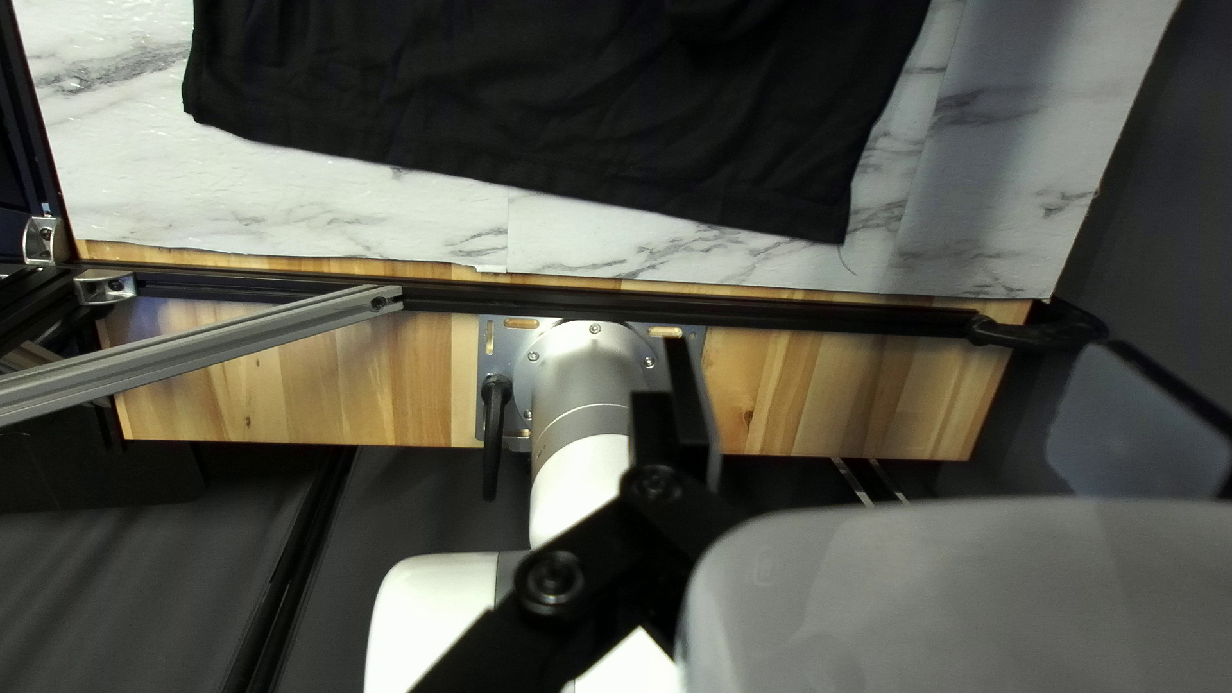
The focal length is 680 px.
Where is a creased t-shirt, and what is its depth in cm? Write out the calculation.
Pixel: (686, 109)
Edges: (197, 121), (874, 121)
Apparent size = 874 − 197 = 677 px
Real size ≈ 46.9 cm
Depth = focal length × real size / apparent size = 680 × 46.9 / 677 = 47.1 cm
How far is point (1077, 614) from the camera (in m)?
0.067
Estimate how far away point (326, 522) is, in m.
0.986
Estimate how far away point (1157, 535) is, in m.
0.076
